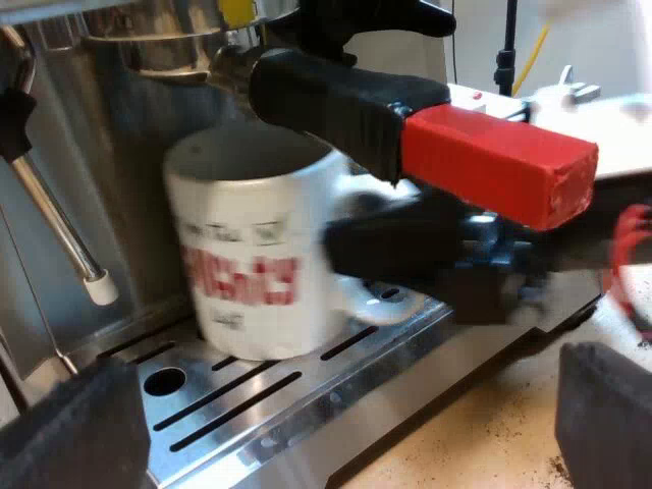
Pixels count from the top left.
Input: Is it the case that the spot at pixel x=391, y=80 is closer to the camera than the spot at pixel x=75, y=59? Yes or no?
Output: Yes
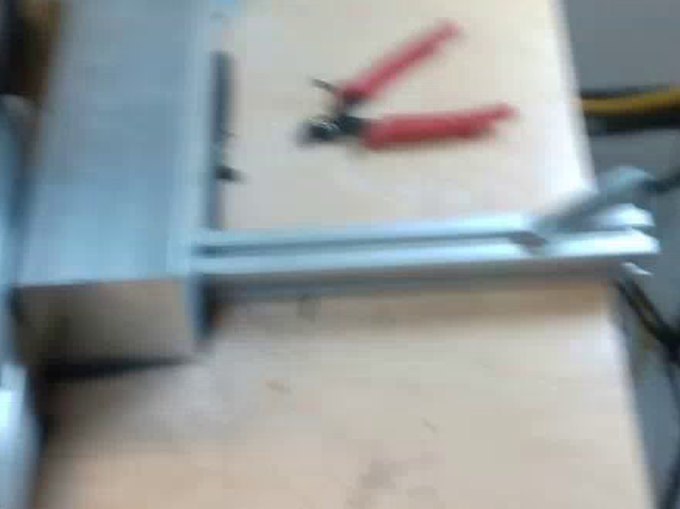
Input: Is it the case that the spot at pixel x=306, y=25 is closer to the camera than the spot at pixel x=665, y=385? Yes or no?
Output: Yes
